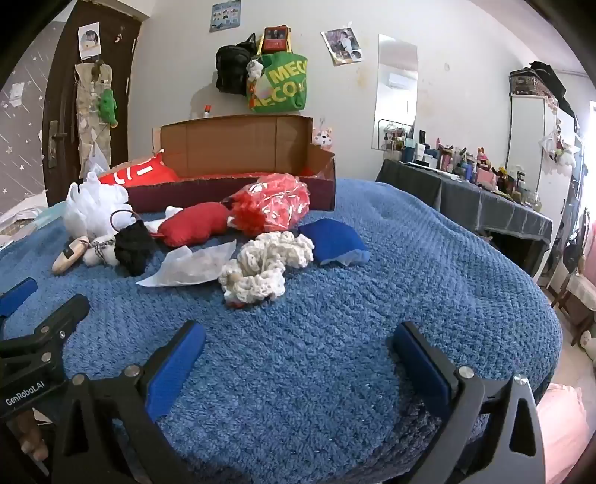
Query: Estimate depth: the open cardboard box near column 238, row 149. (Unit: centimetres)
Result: roughly 45.4 centimetres
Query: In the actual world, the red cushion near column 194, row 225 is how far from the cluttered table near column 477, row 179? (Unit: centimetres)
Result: roughly 159.6 centimetres
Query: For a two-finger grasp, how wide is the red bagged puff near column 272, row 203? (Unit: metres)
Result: roughly 0.070 metres
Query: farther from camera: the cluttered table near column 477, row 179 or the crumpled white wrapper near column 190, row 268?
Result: the cluttered table
